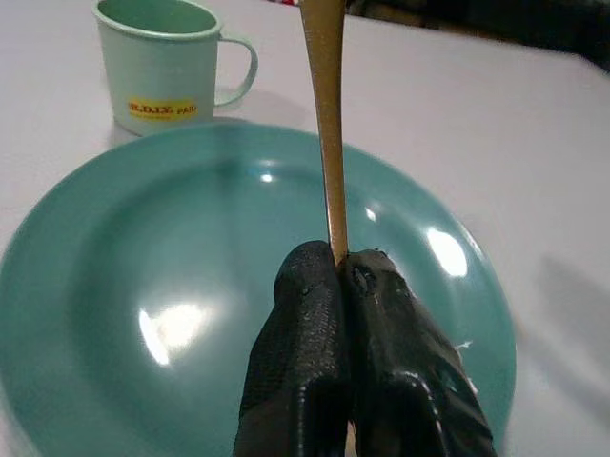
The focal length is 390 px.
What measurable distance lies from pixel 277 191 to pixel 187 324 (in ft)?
0.327

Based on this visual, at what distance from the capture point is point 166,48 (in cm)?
22.4

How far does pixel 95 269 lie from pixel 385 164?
17.7 cm

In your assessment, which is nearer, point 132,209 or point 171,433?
point 171,433

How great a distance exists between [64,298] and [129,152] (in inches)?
3.54

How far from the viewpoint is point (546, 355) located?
215 mm

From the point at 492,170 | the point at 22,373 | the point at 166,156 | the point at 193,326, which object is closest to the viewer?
the point at 22,373

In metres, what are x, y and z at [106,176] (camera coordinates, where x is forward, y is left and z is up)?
(0.195, 0.102, 0.026)

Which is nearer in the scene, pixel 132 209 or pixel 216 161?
pixel 132 209

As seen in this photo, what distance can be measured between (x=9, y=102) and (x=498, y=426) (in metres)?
0.343

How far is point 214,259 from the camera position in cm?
20.2

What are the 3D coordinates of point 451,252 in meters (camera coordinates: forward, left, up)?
(0.219, -0.080, -0.014)

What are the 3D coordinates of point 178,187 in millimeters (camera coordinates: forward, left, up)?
(219, 73, 23)

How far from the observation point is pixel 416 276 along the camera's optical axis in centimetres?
21.7

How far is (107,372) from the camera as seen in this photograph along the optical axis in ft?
0.468

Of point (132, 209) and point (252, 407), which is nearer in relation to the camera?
point (252, 407)

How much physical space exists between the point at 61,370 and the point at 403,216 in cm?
18.7

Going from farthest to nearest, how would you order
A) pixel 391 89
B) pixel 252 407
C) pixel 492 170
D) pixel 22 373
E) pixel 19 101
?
pixel 391 89 → pixel 492 170 → pixel 19 101 → pixel 22 373 → pixel 252 407

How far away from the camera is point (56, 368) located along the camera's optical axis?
133 millimetres

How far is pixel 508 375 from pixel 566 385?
6.8 cm

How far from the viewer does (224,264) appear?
20.1 cm

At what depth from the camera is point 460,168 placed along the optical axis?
1.100 feet

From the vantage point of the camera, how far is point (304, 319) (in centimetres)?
6.6
